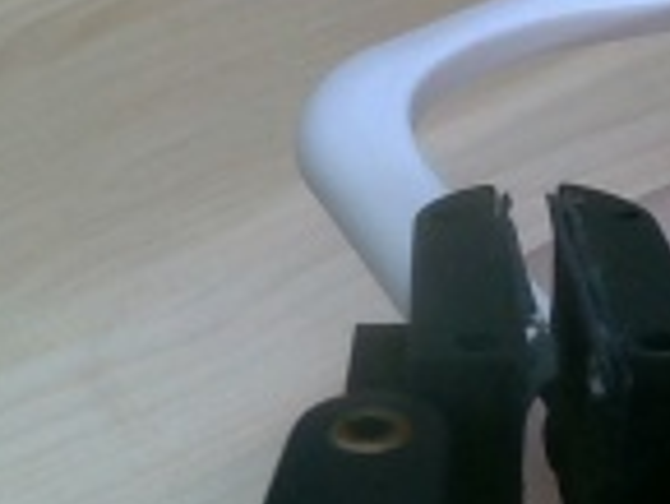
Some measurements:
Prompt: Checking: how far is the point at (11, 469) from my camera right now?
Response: The depth is 34.3 centimeters.

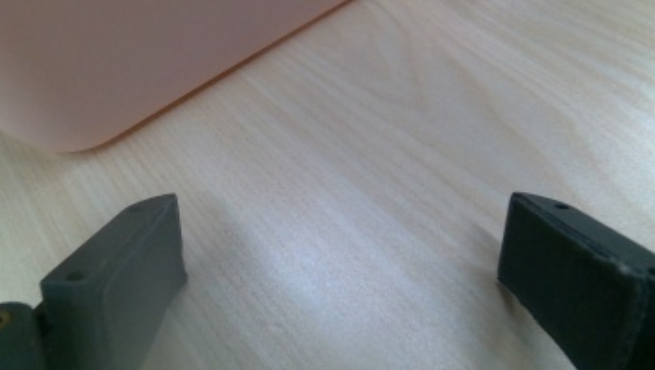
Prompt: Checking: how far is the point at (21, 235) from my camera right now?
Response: The depth is 10.7 centimeters.

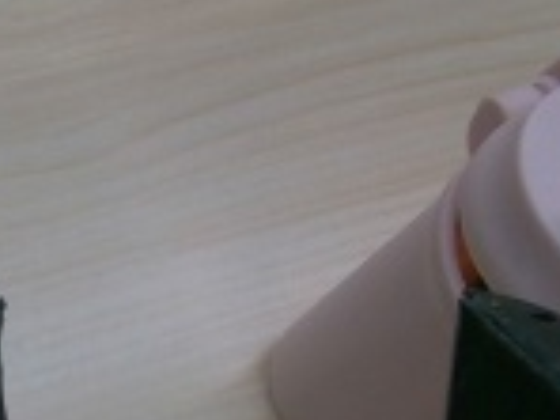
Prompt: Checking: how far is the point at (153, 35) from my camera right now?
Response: The depth is 30.6 centimeters.

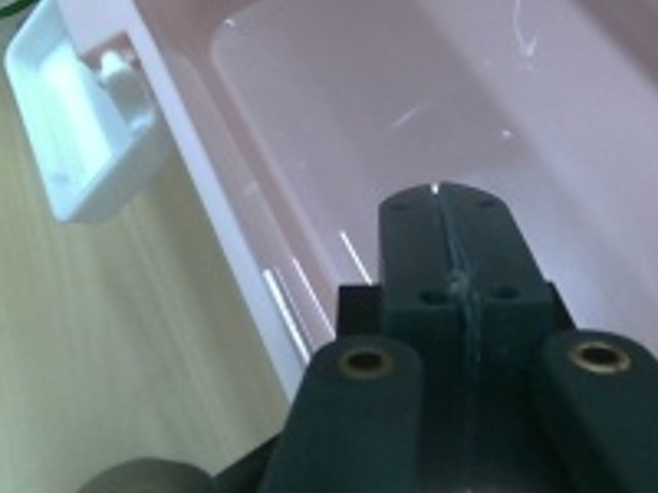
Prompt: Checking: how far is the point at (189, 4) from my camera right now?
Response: The depth is 25.9 centimeters.

